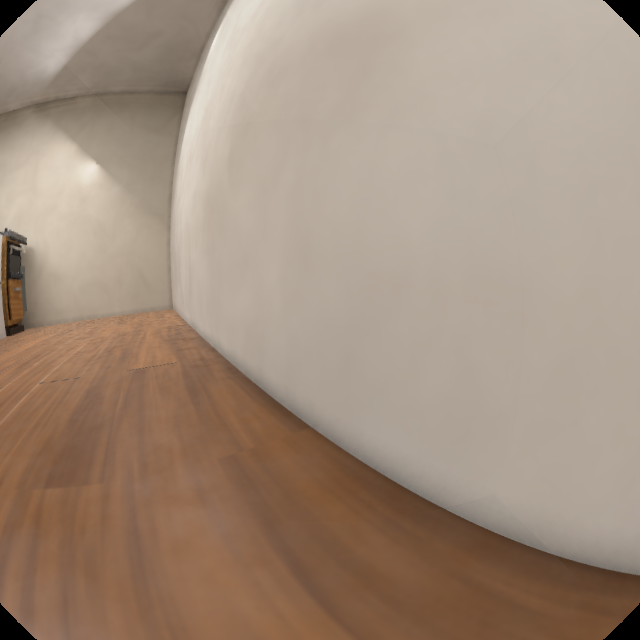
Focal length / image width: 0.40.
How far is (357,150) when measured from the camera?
7.71 inches

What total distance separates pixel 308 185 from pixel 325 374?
0.695ft

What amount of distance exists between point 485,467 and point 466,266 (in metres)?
0.139

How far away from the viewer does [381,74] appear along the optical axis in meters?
0.152

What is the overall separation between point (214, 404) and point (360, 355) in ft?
0.912

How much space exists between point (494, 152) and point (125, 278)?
9.367 ft

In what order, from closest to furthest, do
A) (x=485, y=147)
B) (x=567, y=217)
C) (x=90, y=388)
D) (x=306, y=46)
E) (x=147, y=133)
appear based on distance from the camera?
1. (x=567, y=217)
2. (x=485, y=147)
3. (x=306, y=46)
4. (x=90, y=388)
5. (x=147, y=133)

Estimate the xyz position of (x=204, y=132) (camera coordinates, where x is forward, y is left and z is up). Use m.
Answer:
(0.768, 0.463, 0.752)

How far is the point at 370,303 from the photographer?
0.212m

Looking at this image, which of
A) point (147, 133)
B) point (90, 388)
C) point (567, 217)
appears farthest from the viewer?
point (147, 133)

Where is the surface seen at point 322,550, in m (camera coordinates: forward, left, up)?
(0.135, -0.002, -0.168)

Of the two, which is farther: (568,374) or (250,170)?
(250,170)

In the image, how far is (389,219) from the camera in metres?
0.184

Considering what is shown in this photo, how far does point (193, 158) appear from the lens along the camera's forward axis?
3.176ft

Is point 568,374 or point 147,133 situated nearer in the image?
point 568,374

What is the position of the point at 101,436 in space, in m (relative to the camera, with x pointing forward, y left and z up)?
(0.243, 0.307, -0.164)

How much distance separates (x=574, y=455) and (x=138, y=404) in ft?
1.782

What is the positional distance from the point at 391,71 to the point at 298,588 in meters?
0.400

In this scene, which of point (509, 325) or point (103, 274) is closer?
point (509, 325)

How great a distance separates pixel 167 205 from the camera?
2.209 metres

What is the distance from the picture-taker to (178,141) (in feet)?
6.622

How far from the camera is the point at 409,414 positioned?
189 mm

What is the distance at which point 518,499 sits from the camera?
0.356 feet
